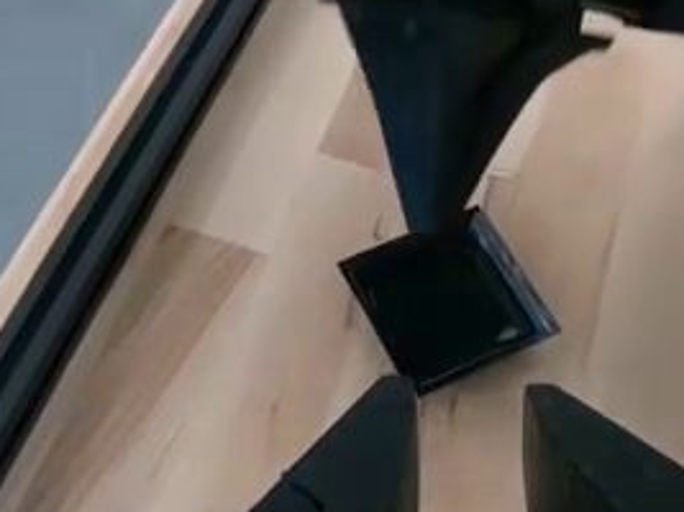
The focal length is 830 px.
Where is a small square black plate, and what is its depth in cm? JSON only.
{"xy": [449, 308], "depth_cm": 31.0}
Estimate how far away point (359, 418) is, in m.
0.092
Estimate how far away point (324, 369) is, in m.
0.307
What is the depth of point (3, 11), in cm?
144.7
